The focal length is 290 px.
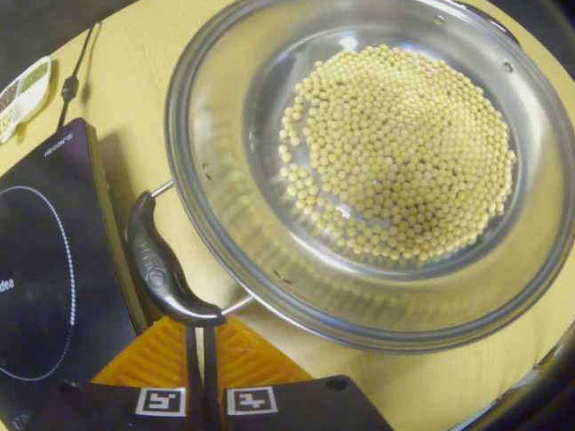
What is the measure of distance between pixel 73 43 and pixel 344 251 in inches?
20.80

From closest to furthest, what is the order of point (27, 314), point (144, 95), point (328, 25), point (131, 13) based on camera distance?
point (27, 314) < point (328, 25) < point (144, 95) < point (131, 13)

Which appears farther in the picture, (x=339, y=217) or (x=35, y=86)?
(x=35, y=86)

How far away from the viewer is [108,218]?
163 millimetres

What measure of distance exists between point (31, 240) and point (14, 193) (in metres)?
0.06

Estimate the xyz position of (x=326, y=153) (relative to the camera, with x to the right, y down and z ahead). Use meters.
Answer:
(0.030, -0.050, 0.202)

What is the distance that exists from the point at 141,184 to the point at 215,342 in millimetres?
168

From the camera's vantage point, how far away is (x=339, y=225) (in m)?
0.19

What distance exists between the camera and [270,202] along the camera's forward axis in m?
0.19

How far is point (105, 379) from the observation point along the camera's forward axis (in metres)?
0.07

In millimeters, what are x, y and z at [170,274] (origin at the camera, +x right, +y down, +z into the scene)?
(-51, 31, 118)

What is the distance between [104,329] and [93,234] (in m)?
0.07

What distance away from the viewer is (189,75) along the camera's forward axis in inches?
6.09

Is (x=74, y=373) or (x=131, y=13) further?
(x=131, y=13)

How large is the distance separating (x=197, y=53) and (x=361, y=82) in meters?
0.13

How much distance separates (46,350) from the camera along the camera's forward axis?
0.421 feet

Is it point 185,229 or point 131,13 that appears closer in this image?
point 185,229

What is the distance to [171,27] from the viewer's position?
0.27 metres

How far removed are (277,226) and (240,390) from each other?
12.1 cm

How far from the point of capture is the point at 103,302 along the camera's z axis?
0.464ft

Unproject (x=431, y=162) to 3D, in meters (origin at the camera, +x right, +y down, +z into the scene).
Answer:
(0.113, -0.041, 0.195)

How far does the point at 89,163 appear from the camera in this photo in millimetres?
165

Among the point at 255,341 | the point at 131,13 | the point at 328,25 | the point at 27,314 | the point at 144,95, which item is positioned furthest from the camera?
the point at 131,13
